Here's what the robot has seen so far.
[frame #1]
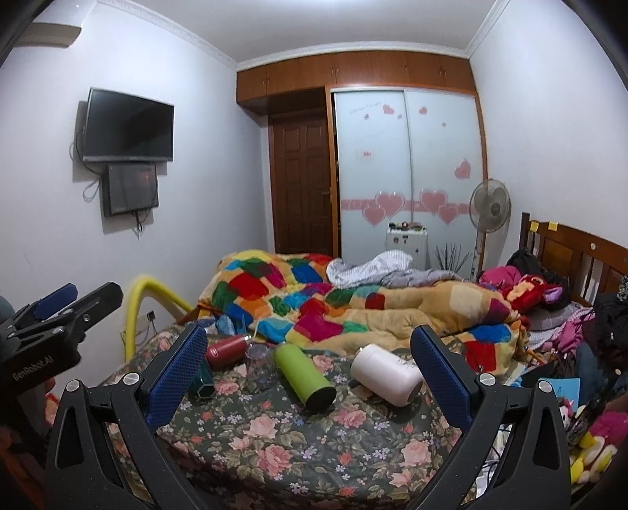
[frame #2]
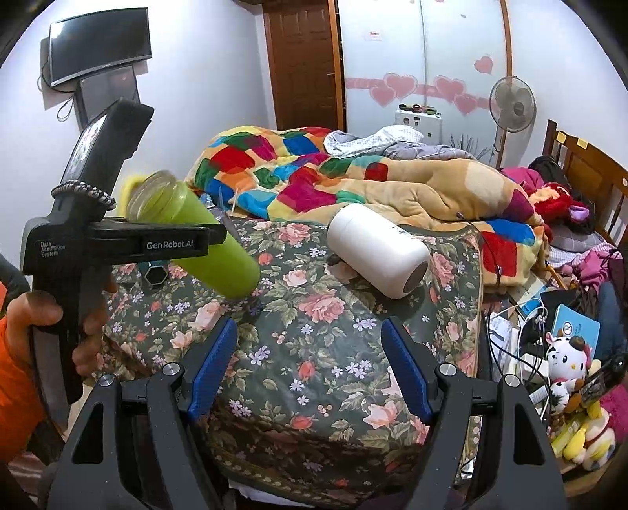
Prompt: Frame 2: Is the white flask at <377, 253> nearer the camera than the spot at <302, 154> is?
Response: yes

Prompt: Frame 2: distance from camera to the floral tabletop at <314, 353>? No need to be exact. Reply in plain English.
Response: Looks like 1 ft.

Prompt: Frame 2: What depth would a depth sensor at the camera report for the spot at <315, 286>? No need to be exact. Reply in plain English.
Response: That's 1 ft.

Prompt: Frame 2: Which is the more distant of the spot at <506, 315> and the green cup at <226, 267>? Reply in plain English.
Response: I'd go with the spot at <506, 315>.

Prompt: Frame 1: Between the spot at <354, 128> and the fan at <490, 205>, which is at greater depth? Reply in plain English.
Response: The spot at <354, 128> lies farther out.

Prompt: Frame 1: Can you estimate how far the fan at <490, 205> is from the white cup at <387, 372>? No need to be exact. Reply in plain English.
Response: The distance is about 6 ft.

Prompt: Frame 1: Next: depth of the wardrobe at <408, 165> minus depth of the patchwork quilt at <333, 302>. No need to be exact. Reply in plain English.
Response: Depth difference is 3 ft.

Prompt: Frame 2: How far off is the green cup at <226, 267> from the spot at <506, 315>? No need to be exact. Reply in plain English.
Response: approx 2 ft

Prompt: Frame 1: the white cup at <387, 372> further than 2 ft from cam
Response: no

